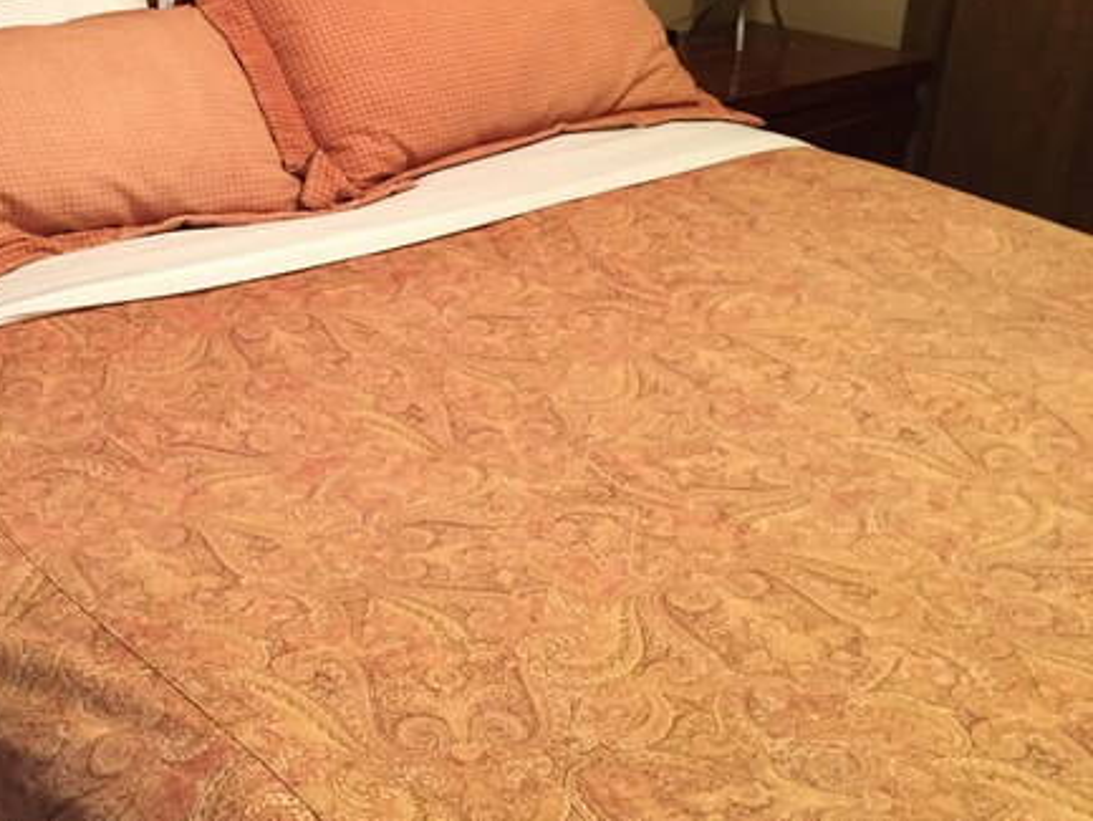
Q: Estimate the distance from the camera to the nightstand.
A: 12.0 ft
Q: Please report the distance between the lens and the white flat sheet located at <193, 266>.
A: 8.8 ft
Q: How far does the white flat sheet located at <193, 266> sit from the nightstand located at <819, 89>?
A: 4.6 ft
